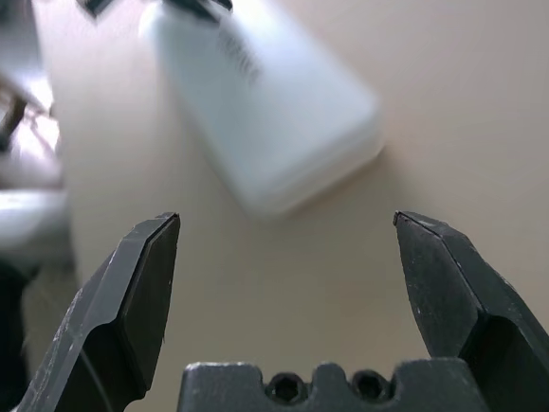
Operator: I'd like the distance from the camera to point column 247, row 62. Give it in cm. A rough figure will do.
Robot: 24
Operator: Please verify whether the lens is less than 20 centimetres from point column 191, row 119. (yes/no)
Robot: No.
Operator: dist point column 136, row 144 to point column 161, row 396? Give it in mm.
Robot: 162
